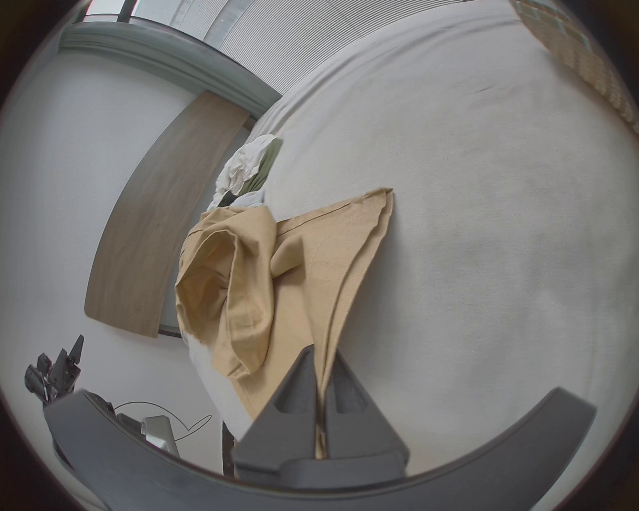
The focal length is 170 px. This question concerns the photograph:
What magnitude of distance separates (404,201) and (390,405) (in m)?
0.142

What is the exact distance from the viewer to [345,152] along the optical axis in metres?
0.194

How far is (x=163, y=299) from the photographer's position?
23.91 inches

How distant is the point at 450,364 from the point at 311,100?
567 millimetres

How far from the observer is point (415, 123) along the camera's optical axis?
131 millimetres

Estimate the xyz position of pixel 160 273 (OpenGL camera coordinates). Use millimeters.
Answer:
(-726, -80, -617)

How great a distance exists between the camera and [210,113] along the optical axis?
0.792 metres

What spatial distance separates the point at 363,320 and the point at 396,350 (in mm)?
30

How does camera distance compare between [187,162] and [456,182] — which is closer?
[456,182]

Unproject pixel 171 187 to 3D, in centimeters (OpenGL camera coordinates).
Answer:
(-74.4, 34.2, -66.7)

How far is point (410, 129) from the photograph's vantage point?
0.134m

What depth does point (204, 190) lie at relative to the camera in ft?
2.626

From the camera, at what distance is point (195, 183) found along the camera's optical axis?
29.67 inches

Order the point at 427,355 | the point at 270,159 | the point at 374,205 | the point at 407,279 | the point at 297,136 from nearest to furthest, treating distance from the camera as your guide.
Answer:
the point at 427,355
the point at 407,279
the point at 374,205
the point at 297,136
the point at 270,159

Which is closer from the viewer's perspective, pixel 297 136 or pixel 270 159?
pixel 297 136

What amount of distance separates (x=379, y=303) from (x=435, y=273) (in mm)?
42

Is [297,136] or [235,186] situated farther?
[235,186]

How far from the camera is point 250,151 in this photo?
0.409 meters

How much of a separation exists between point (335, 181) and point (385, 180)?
6.5 centimetres

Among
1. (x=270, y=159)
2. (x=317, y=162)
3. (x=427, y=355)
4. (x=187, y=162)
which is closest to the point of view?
(x=427, y=355)

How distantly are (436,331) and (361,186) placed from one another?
0.137 metres

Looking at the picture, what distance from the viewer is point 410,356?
86 mm

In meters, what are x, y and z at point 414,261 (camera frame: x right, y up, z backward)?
(0.063, -0.004, -0.104)
